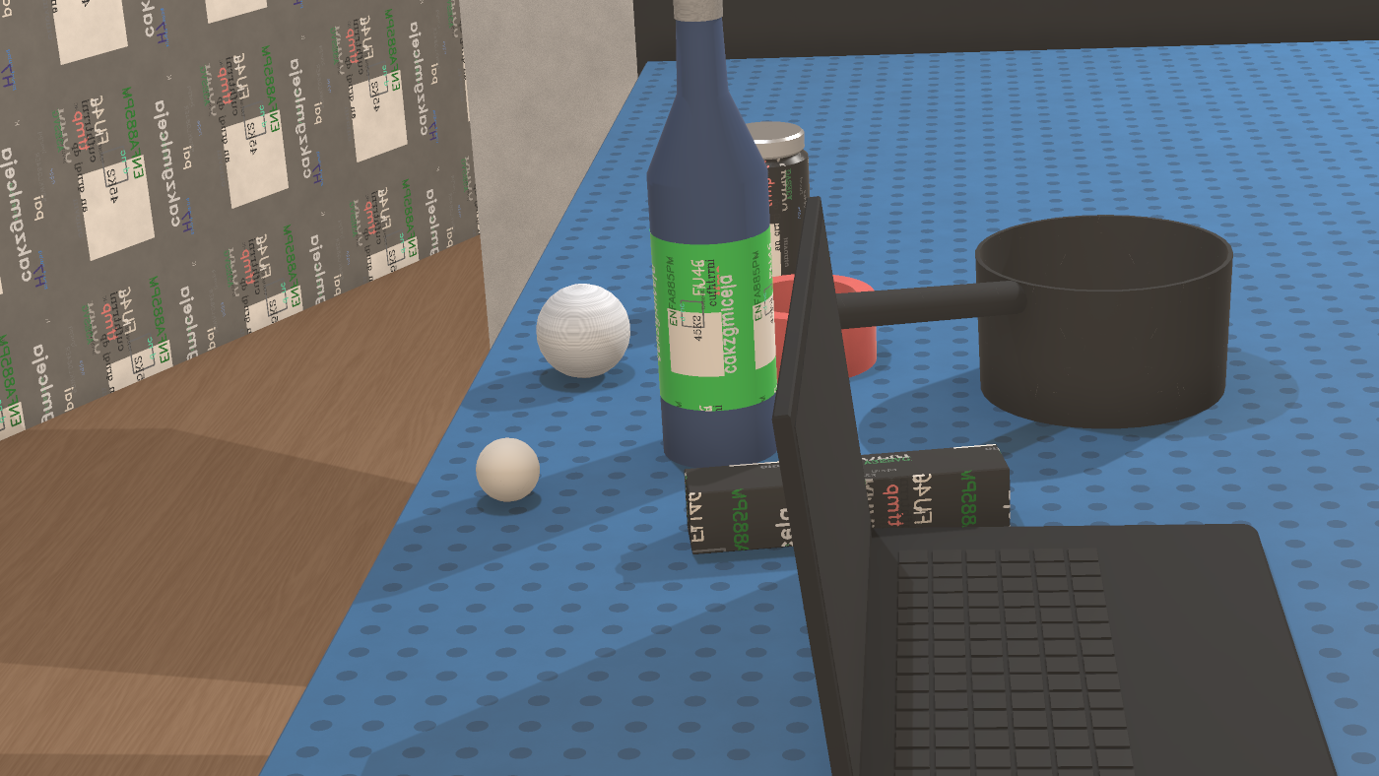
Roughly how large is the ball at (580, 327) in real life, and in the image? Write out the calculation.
Actual span ≈ 6.5 cm
Edges: (550, 297), (616, 364)
Span in pixels = √((616 − 550)² + (364 − 297)²) = 94 px
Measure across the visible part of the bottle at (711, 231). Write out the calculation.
Actual span ≈ 7.5 cm
Edges: (650, 236), (770, 228)
Span in pixels = √((770 − 650)² + (236 − 228)²) = 120 px
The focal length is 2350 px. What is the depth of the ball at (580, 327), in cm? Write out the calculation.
Depth = focal length × actual span ÷ span in pixels = 2350 × 6.5 ÷ 94 = 162.5 cm
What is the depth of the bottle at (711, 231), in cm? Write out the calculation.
Depth = focal length × actual span ÷ span in pixels = 2350 × 7.5 ÷ 120 = 146.9 cm
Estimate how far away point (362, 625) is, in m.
1.313
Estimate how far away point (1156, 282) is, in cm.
164.4
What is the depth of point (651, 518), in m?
1.431
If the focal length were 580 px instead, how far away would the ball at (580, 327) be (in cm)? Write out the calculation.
Depth = focal length × actual span ÷ span in pixels = 580 × 6.5 ÷ 94 = 40.1 cm
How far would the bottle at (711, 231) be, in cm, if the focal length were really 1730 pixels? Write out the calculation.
Depth = focal length × actual span ÷ span in pixels = 1730 × 7.5 ÷ 120 = 108.1 cm
